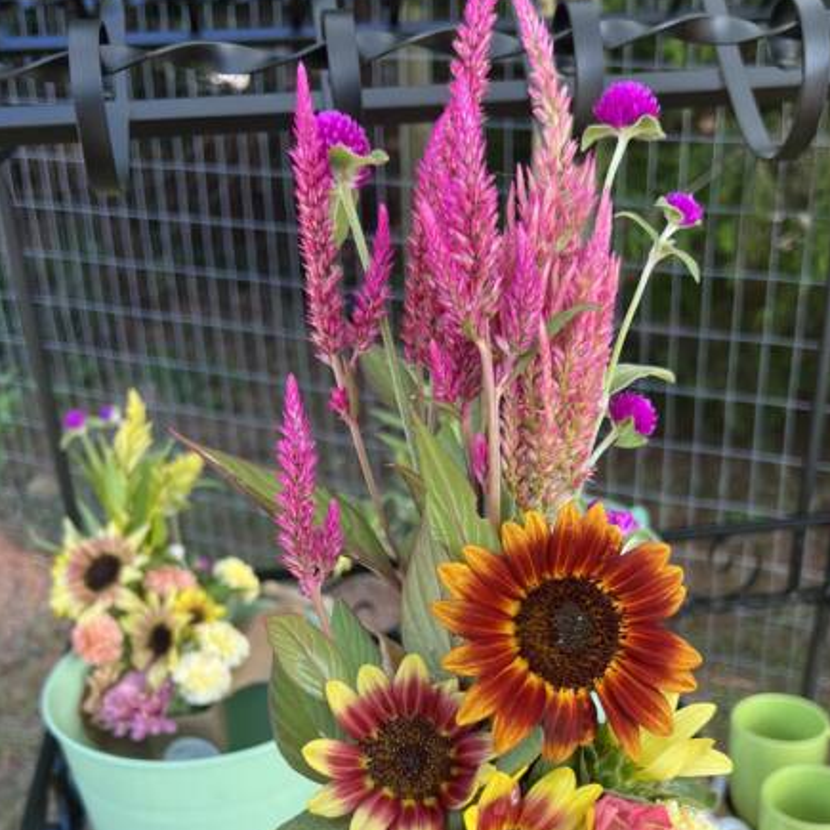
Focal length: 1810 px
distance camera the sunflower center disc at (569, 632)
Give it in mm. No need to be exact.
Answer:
611 millimetres
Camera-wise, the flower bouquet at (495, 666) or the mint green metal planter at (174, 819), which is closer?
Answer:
the flower bouquet
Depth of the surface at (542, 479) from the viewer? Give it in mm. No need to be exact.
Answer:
629 millimetres
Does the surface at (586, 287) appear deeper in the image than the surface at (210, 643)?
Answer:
no
